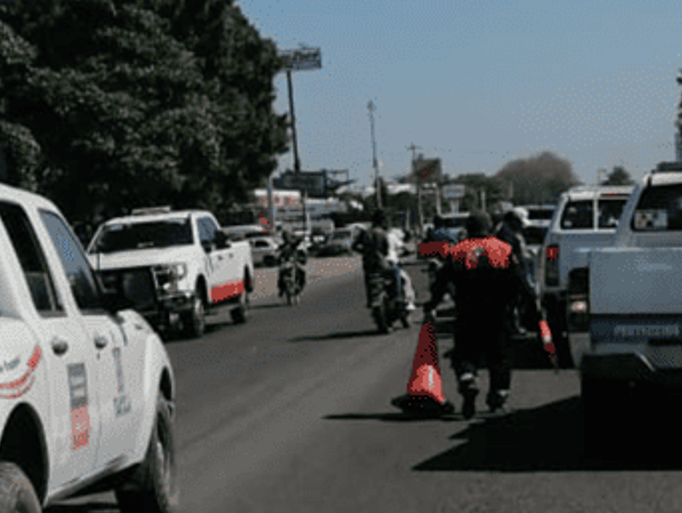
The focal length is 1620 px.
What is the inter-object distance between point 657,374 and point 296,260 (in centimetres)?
2518

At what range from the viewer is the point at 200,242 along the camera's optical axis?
27.3 m

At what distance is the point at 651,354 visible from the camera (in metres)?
10.7

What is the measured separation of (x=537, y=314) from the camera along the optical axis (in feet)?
51.9

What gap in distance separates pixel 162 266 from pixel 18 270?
63.5ft

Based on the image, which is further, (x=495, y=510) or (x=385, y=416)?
(x=385, y=416)

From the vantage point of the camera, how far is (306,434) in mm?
12750

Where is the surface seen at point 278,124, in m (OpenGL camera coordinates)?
(-3.05, 6.39, -78.69)

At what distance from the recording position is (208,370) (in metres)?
19.7

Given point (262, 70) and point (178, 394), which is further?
point (262, 70)

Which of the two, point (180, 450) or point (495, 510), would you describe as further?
point (180, 450)

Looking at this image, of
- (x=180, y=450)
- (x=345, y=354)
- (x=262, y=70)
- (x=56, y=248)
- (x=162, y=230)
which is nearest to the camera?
(x=56, y=248)

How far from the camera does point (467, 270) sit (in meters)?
13.2

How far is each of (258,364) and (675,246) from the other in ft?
30.6

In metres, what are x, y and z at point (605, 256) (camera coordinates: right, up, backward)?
(1.74, 0.00, -10.76)

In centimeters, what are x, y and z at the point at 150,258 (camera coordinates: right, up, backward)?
(-306, -3, -2601)

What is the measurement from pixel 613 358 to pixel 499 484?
1.36 meters

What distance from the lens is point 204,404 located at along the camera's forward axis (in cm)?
1564

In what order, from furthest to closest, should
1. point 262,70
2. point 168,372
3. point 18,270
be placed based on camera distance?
1. point 262,70
2. point 168,372
3. point 18,270

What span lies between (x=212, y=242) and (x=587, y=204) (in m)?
9.26

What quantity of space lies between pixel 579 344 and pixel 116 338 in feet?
13.0

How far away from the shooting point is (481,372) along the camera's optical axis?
58.0 ft

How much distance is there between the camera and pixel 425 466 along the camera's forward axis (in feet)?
35.3
